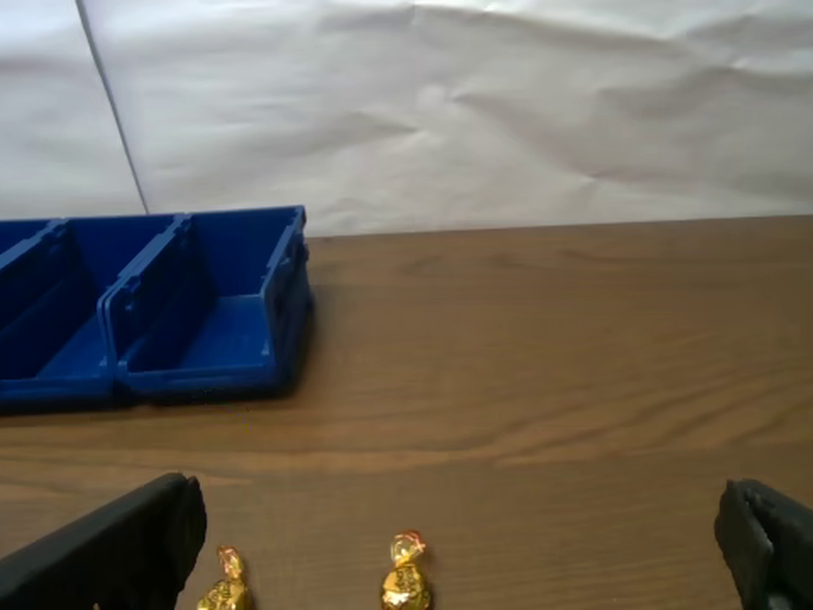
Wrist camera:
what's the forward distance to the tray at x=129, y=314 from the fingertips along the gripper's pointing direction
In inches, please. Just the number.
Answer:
9.2
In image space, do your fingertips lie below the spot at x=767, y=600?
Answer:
no
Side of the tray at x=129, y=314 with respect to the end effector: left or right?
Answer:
left
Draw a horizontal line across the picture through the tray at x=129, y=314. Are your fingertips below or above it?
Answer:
below
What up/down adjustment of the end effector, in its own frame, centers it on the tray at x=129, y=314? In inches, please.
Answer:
down: 3.8
